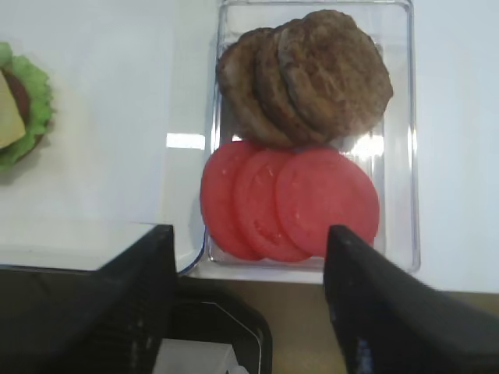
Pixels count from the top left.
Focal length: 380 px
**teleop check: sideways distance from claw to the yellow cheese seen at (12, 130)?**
left: 6.4 inches

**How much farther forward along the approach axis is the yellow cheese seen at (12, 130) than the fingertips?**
6.0 inches

